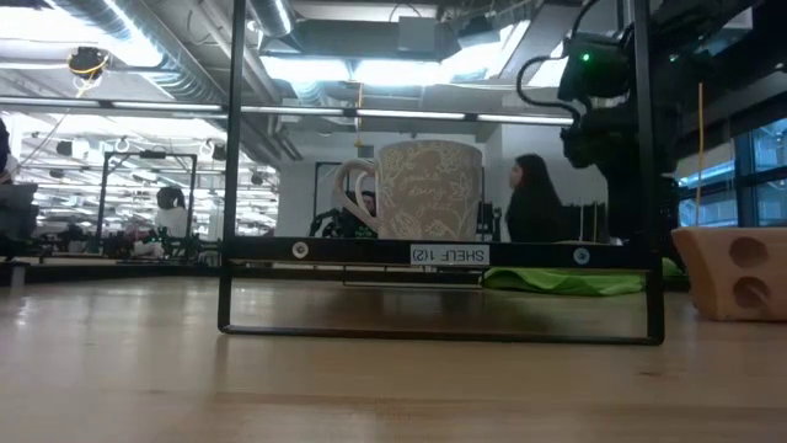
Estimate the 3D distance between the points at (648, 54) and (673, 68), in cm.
3.5
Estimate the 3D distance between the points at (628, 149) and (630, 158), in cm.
0.9
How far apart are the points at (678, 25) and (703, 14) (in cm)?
2.4
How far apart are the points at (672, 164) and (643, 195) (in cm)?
6.1
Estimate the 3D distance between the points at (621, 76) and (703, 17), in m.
0.089
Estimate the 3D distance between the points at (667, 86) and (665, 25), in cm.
6.4
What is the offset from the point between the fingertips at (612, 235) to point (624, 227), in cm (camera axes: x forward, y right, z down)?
-0.7, 0.8, -0.9
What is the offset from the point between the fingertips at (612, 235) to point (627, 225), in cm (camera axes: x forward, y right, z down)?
-0.5, 1.3, -1.0
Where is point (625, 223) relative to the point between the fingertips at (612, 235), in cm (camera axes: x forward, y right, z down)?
-1.1, 0.6, -1.3
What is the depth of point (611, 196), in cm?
42.4
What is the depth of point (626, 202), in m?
0.413
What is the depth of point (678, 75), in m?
0.418
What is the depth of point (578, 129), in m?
0.392
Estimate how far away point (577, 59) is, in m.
0.452
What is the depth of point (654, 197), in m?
0.420
